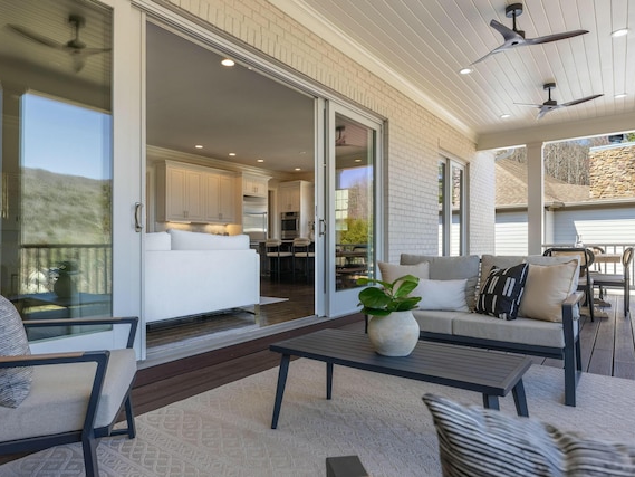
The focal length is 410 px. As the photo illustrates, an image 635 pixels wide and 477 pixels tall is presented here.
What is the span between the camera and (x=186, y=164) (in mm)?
9115

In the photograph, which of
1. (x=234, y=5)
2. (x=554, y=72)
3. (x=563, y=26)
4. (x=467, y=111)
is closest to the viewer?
(x=234, y=5)

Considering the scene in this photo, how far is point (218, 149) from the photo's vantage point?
347 inches

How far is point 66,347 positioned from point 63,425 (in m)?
1.38

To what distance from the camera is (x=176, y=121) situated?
686 cm

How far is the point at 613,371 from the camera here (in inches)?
114

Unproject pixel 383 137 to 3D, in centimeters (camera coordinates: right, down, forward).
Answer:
(90, -138, 572)

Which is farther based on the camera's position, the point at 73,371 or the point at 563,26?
the point at 563,26

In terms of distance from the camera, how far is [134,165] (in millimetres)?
2804

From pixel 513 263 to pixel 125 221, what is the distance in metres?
2.76

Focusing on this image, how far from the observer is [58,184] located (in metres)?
2.51

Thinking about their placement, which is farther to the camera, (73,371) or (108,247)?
(108,247)

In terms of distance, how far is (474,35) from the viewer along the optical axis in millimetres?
4683

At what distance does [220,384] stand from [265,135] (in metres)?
5.95

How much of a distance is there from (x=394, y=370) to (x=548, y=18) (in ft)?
14.2

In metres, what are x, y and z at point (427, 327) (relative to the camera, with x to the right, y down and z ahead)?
(0.77, 0.62, 2.91)

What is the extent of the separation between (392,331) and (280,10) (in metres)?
3.27

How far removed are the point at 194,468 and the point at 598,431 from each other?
1810 mm

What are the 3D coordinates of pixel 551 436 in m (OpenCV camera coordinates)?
(0.24, 0.20, 0.43)

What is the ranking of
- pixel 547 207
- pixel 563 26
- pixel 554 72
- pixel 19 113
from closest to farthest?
pixel 19 113 → pixel 563 26 → pixel 554 72 → pixel 547 207

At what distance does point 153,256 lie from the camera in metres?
3.87

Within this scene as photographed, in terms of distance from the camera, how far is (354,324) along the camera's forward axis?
4569mm

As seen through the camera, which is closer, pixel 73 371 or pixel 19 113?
pixel 73 371
